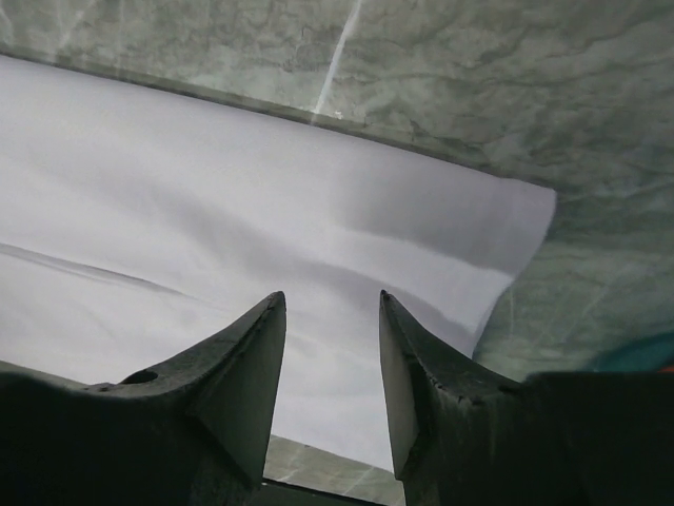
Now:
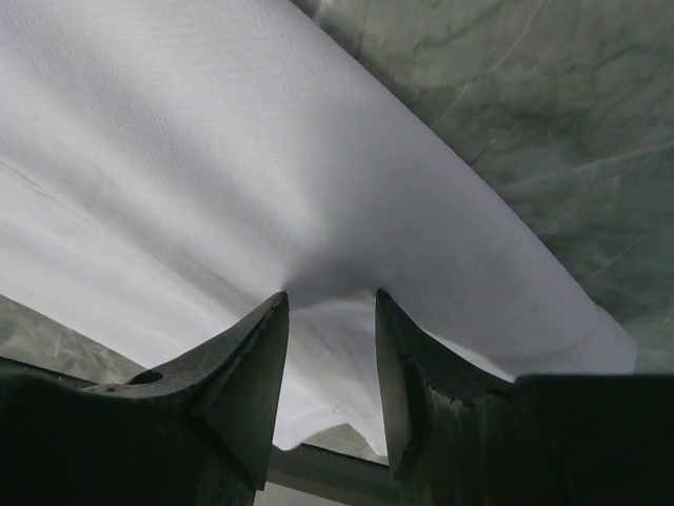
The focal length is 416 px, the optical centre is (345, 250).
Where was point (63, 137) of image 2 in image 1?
[135, 234]
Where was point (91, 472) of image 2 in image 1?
on the gripper
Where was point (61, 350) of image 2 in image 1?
hidden
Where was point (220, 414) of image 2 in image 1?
on the gripper
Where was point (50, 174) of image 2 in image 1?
[120, 258]
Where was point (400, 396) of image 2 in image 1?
on the gripper
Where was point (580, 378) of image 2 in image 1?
on the gripper
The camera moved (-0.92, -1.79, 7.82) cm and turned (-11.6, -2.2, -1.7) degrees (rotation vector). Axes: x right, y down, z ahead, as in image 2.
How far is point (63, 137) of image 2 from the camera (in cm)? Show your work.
In image 1: (135, 234)
Lens distortion: small
Corrected for the turn = (135, 234) rotated by (11.6, 2.2, 1.7) degrees = (151, 143)
Disparity in x = 151 − 63 = 88 px
Pixels from centre = 151 − 345 = -194 px
Depth = (focal length × move right − pixels from centre × move ahead) / disparity = (416 × (-0.92) − (-194) × 7.82) / 88 = (-382.72 − (-1517.08)) / 88 = 1134.36 / 88 = 12.9 cm
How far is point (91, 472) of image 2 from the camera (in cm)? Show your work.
In image 1: it moves with the camera, so can't triangulate
Estimated depth ≈ 4.2 cm
